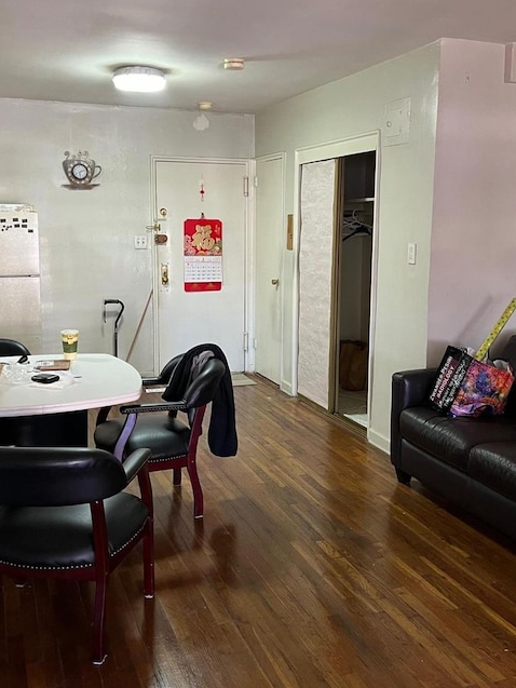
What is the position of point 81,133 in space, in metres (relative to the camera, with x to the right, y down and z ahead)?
(-1.53, -1.83, 5.57)

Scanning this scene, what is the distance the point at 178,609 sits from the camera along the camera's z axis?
102 inches

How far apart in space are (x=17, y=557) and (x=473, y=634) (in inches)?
64.9

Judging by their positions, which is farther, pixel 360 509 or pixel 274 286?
pixel 274 286

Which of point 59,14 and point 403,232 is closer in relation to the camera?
point 59,14

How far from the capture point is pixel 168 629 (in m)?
2.48

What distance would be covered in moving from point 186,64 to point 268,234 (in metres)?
2.11

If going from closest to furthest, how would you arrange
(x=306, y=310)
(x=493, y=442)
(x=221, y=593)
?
(x=221, y=593)
(x=493, y=442)
(x=306, y=310)

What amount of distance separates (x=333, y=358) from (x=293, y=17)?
8.59ft

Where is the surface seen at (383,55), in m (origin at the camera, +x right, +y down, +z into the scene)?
(0.77, -1.75, 3.90)

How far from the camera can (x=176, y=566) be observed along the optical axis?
9.61ft

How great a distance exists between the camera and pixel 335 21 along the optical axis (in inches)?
126

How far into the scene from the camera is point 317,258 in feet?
16.8

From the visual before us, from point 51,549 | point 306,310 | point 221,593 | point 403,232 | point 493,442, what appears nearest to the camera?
point 51,549

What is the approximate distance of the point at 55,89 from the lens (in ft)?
16.2

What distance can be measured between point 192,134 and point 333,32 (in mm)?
2714

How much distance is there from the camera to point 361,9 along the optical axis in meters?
3.03

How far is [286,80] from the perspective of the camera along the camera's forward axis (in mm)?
4563

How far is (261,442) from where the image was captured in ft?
14.9

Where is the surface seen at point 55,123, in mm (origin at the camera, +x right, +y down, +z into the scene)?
(-1730, -1883, 5484)

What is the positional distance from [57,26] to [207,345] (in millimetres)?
1837

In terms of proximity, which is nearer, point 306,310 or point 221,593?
point 221,593

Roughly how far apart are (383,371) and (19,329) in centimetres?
275
